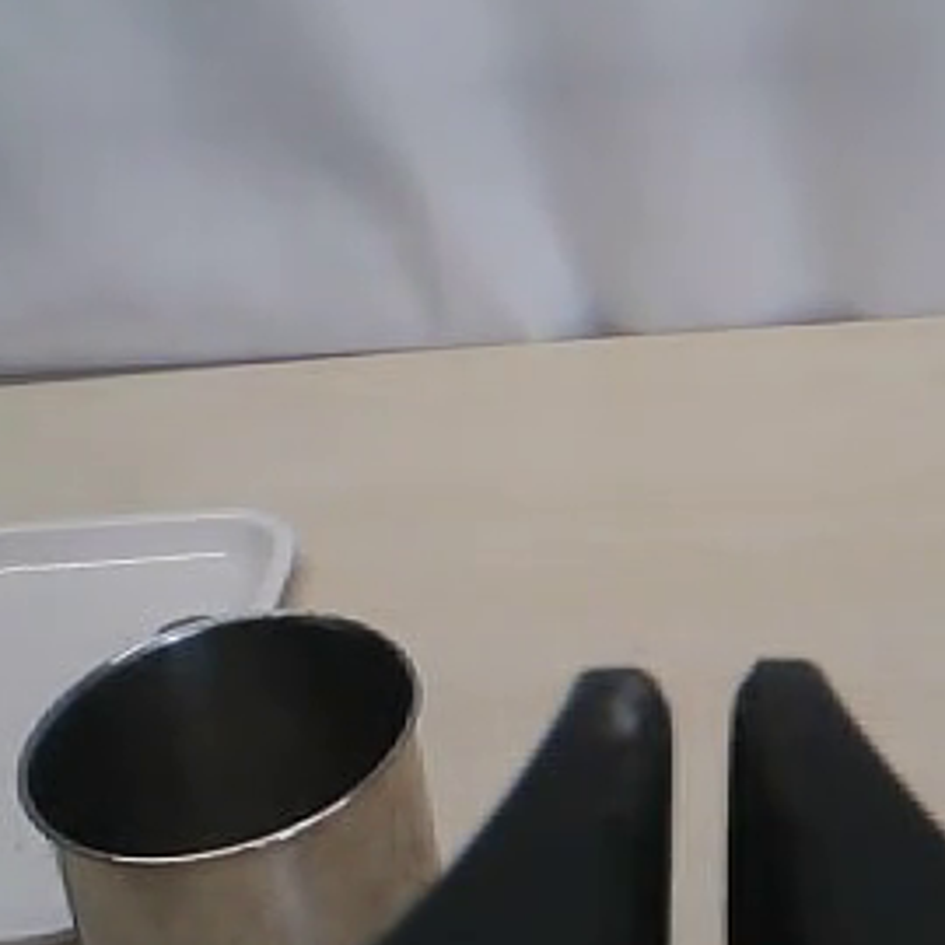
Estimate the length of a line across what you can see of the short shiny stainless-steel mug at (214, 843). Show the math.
Real size ~ 7.2 cm
Edges: (71, 896), (420, 769)
Size in the image = sqrt((420 - 71)**2 + (896 - 769)**2) = 371 px
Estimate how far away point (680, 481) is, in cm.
60.6
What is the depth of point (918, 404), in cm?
64.2
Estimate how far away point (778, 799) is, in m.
0.095
